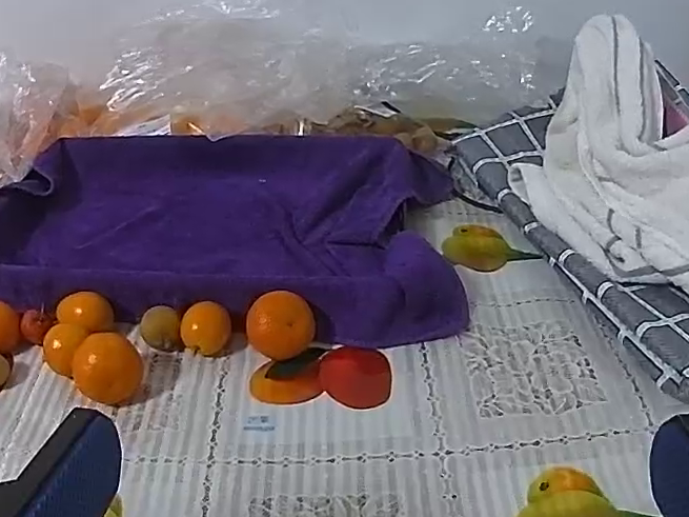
Prompt: With respect to the picture, does the large round orange at <281, 322> head down or up to reach the purple terry towel at <141, 222>?
Response: up

Prompt: Would a person carrying the purple terry towel at <141, 222> over to the large round orange at <281, 322> have to move it toward the right or the left side of the photo?
Response: right

Prompt: To get the large round orange at <281, 322> onto the white towel at <649, 203>, is the required image direction down or up?
Response: up

Prompt: hey, in this photo is the white towel at <649, 203> on the left or right side of the large round orange at <281, 322>?
Response: right

Prompt: Considering only width, is the large round orange at <281, 322> narrow enough to pass between fingers opened to 2 centimeters?
Response: no

